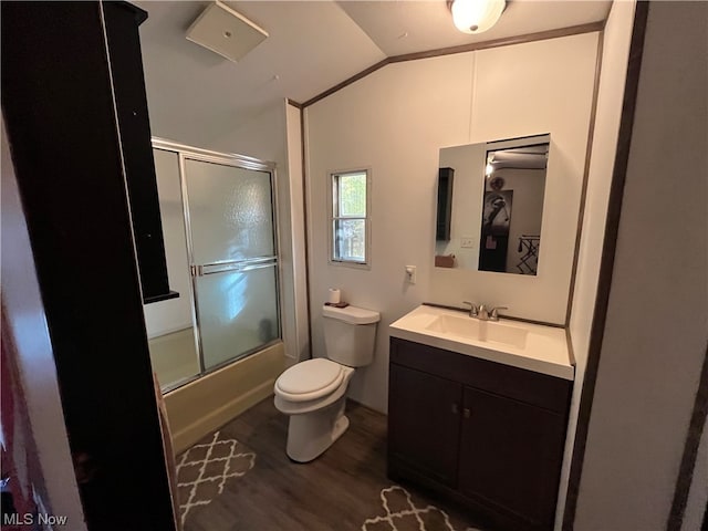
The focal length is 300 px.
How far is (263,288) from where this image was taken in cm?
245

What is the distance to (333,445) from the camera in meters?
1.90

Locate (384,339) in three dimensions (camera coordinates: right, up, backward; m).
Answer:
(0.21, -0.52, -2.12)

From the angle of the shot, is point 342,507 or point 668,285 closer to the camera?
point 668,285

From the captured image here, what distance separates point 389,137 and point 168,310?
2358 mm

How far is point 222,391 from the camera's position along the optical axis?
212 cm

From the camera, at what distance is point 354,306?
86.9 inches

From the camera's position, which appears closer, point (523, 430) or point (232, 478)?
point (523, 430)

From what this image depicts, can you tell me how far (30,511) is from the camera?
2.54ft

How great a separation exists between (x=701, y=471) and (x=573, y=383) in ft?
1.56

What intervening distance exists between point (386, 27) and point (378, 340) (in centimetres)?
184

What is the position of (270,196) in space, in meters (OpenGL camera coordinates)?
(-0.66, 0.54, -2.36)

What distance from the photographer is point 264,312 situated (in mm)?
2486

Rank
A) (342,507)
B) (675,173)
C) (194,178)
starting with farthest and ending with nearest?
(194,178) → (342,507) → (675,173)

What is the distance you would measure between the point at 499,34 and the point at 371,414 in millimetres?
2388

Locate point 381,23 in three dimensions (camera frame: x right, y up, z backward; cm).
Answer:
(13, 120, -149)

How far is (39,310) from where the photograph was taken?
42 centimetres

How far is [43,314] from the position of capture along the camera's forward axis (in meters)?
0.41

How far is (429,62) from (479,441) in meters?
1.97

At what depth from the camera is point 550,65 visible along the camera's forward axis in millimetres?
1403

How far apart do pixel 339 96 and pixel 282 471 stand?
2366 millimetres

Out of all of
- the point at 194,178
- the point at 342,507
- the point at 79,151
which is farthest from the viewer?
the point at 194,178
